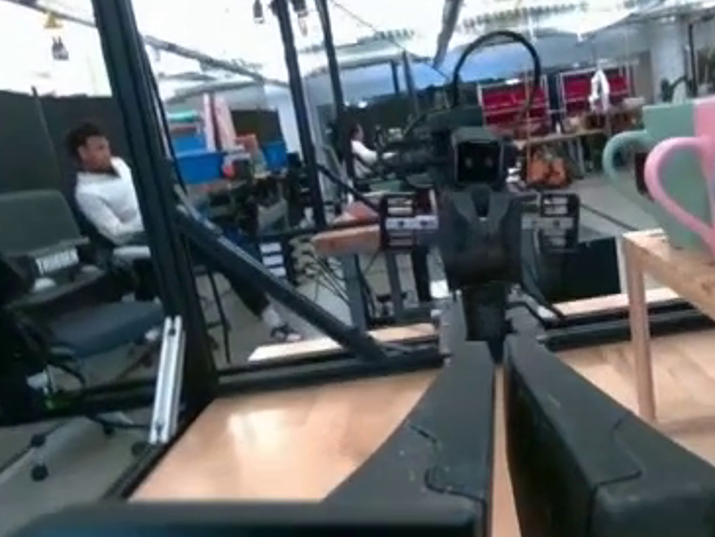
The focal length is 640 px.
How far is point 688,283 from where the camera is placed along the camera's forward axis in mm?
353

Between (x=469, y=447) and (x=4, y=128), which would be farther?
(x=4, y=128)

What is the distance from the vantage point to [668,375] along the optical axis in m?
0.60

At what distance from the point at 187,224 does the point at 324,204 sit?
186.2cm

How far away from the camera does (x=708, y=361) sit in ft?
2.01

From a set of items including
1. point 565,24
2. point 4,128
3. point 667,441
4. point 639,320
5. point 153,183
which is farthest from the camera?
point 565,24

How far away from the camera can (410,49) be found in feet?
15.60

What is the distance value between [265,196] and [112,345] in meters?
0.98

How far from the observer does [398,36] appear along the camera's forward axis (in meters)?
4.70

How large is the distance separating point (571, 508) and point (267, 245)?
224.8 cm

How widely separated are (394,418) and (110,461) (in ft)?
0.99

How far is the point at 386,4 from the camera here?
4.64 m

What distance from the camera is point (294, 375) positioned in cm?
78.0

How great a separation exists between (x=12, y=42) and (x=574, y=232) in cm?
412.2

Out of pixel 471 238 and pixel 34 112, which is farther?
pixel 34 112

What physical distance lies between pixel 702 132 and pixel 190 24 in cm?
495.8

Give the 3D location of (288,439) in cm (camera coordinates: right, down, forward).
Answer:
(-6.5, 16.8, 62.8)

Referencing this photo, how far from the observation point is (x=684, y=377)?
23.22 inches

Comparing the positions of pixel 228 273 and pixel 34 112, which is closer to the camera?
pixel 228 273

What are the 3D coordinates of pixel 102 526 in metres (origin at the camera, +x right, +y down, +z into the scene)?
(-0.014, 0.014, 0.035)

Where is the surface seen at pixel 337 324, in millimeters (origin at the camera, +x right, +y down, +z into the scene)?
(-22, 69, 791)

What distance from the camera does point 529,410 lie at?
0.252 ft

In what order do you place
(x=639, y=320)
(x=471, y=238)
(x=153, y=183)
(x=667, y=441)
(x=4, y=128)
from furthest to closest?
(x=4, y=128) > (x=153, y=183) > (x=471, y=238) > (x=639, y=320) > (x=667, y=441)
